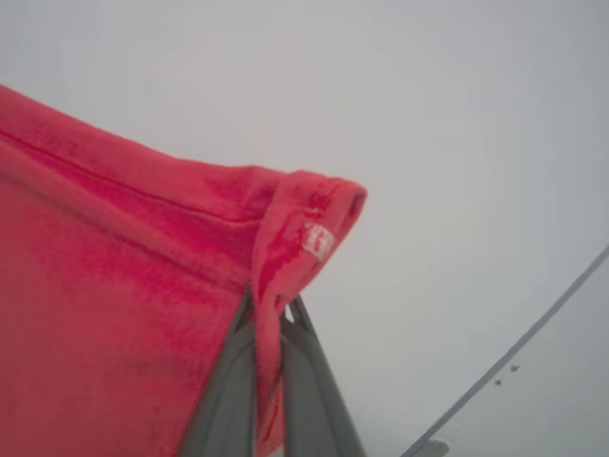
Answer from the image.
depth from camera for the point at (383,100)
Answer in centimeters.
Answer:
34.6
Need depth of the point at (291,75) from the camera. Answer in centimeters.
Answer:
32.6
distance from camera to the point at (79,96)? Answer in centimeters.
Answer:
34.2
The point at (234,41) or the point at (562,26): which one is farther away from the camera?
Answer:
point at (562,26)
